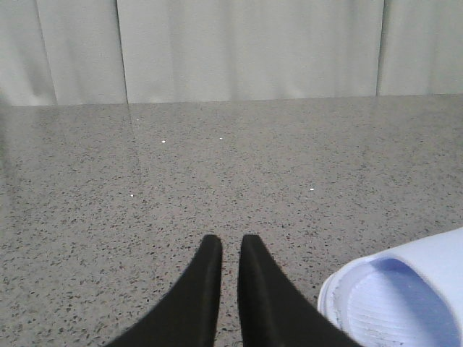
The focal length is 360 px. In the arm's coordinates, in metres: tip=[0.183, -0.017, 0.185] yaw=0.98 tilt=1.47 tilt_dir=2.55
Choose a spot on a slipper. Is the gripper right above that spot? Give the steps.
Slipper: at (405, 296)
Spot straight below the gripper: below the image
Offset right in the image ~ 0.091 m
Offset up in the image ~ 0.047 m
Image right, in the arm's axes = (cos(yaw), sin(yaw)) = (cos(0.98), sin(0.98)) = (0.557, 0.830)
Image up, in the arm's axes = (-sin(yaw), cos(yaw)) = (-0.830, 0.557)
Move = offset right * image right + offset up * image up = 0.091 * (0.557, 0.830) + 0.047 * (-0.830, 0.557) = (0.012, 0.102) m
Goal = tip + move = (0.183, -0.017) + (0.012, 0.102) = (0.195, 0.085) m
Length of the move = sqrt(0.012**2 + 0.102**2) = 0.103 m
Lined up (within 0.02 m)? 0.103 >= 0.02, so no
